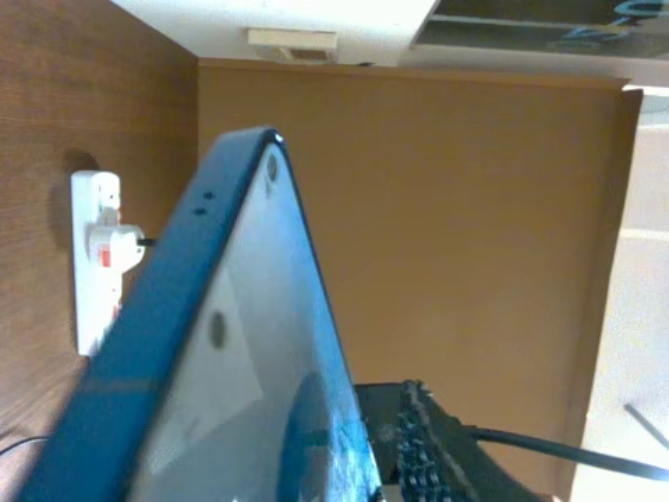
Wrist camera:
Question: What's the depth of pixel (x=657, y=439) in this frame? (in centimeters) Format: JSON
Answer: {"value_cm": 231}

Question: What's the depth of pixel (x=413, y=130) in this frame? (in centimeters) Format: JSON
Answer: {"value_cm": 83}

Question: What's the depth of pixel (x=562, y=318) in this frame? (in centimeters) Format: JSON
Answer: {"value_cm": 86}

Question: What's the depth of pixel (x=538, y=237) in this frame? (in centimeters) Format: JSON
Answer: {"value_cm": 84}

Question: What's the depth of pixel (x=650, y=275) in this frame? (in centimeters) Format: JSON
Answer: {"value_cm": 216}

